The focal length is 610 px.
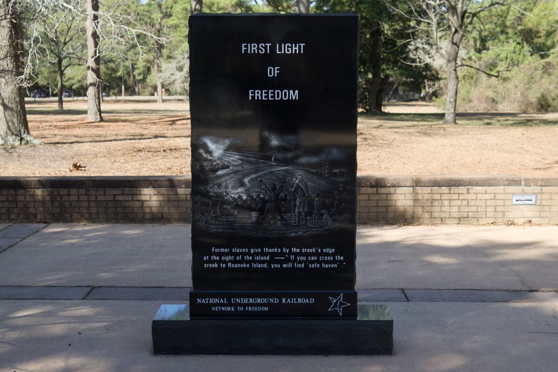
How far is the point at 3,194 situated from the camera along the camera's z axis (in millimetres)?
8625

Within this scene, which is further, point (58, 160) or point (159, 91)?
point (159, 91)

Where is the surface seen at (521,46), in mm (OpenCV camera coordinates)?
(24730, -14250, 62281)

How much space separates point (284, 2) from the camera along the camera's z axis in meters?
37.0

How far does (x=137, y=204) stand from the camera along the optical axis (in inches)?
343

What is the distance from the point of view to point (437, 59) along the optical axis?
59.4 metres

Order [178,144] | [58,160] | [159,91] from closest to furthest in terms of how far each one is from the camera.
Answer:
[58,160], [178,144], [159,91]

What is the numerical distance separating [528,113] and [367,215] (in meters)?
34.6

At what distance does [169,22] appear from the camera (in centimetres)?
6334

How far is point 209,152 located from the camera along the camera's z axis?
14.3 feet

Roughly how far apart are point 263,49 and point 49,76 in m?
70.9

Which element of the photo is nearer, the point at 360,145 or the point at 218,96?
the point at 218,96

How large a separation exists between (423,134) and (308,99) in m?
19.4

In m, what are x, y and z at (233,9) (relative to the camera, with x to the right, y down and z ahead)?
(-4.19, -16.18, 55.84)

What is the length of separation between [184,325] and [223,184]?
1.07m

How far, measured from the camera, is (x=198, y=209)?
14.5 feet

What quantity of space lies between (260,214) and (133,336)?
147 centimetres

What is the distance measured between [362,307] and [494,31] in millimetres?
69539

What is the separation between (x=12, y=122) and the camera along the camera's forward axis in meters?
16.2

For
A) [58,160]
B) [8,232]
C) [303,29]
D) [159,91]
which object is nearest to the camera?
[303,29]

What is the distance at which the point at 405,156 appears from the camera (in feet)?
51.2

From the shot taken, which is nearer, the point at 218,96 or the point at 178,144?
the point at 218,96

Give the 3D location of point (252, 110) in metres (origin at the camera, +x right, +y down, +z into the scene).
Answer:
(-0.19, -0.53, 4.31)
